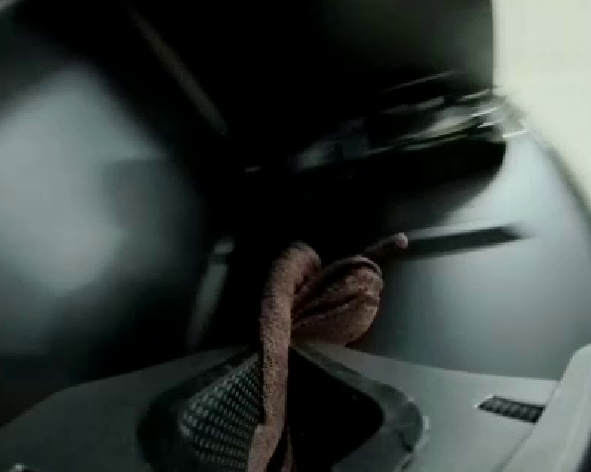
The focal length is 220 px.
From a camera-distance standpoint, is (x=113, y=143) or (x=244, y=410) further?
(x=113, y=143)

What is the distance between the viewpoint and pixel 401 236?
0.161 metres

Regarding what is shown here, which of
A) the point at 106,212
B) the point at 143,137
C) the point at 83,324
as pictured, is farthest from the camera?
the point at 143,137

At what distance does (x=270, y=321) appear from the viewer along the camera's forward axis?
103 mm

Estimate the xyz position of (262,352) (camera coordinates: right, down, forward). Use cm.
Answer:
(-1.5, 5.5, 9.8)

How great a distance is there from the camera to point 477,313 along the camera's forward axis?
11.9cm

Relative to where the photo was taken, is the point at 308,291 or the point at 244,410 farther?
the point at 308,291

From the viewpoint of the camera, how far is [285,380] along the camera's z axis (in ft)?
0.328

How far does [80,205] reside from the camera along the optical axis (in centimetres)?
11.7

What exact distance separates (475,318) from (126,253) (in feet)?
0.822

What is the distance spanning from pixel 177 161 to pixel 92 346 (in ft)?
0.568

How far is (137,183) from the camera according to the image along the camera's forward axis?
0.516ft

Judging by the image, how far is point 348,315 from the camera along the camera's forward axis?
120 millimetres

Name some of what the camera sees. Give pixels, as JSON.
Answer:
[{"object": "brown cloth", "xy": [324, 299]}]

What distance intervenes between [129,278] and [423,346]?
0.709 feet

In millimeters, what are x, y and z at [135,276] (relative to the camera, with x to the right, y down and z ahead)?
(-127, 34, 153)

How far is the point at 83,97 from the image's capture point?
0.110m

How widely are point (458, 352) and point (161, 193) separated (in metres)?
0.255
